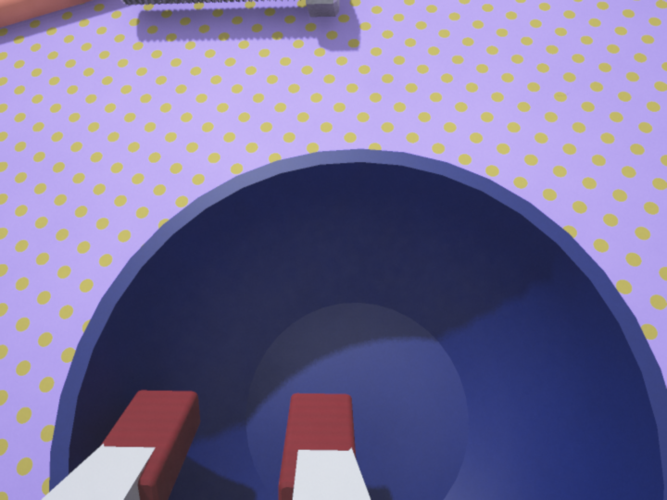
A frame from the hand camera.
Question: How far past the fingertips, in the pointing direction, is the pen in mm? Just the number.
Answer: 99

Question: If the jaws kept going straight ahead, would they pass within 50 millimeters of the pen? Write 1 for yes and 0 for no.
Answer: 0

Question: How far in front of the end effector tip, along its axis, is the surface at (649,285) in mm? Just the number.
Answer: 31

